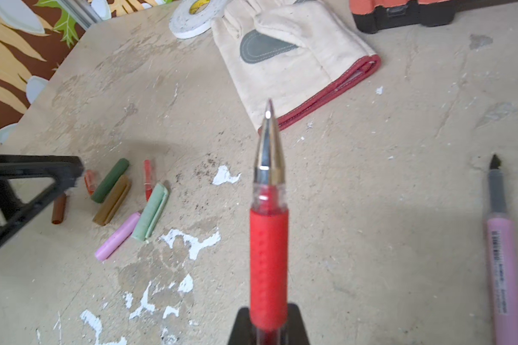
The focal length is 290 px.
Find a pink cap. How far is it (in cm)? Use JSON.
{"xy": [103, 252], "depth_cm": 29.3}
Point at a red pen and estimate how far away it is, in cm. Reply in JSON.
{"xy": [268, 210], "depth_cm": 7.2}
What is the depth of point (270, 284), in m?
0.07
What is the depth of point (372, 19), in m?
0.27
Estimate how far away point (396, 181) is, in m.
0.21
